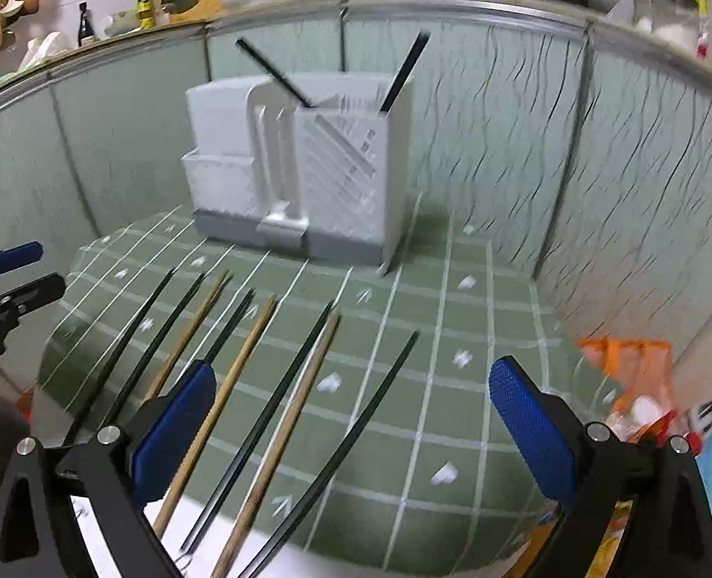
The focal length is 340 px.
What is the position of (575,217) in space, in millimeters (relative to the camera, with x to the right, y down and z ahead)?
(382, -119, 496)

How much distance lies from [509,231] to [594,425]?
59.9cm

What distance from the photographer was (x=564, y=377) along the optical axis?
243 mm

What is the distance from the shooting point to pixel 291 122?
0.888 ft

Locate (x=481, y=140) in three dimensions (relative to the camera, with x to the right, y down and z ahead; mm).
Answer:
(222, -258, 529)

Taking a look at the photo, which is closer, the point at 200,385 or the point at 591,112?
the point at 200,385

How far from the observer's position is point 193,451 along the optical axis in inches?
8.05

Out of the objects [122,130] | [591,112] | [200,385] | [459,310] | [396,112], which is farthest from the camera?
[122,130]

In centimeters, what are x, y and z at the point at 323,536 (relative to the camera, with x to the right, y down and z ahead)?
(-1.9, 15.4, 17.1)

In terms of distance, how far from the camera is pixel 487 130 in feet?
1.680

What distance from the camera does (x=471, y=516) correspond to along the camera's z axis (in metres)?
0.175

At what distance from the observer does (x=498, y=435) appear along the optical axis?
217 millimetres

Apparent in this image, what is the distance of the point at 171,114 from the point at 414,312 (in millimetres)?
829

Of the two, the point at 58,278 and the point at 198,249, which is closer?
the point at 58,278

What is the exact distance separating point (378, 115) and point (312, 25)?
513 millimetres

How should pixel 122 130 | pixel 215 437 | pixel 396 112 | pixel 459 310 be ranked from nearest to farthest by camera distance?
pixel 215 437 < pixel 396 112 < pixel 459 310 < pixel 122 130

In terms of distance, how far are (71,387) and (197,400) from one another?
26.7 cm

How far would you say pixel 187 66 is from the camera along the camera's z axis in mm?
684

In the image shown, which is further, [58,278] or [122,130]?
[122,130]

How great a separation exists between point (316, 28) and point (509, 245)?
589 millimetres

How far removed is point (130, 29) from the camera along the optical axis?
0.771 m

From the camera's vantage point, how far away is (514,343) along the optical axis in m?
0.276

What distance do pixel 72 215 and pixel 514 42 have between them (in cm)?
96.8
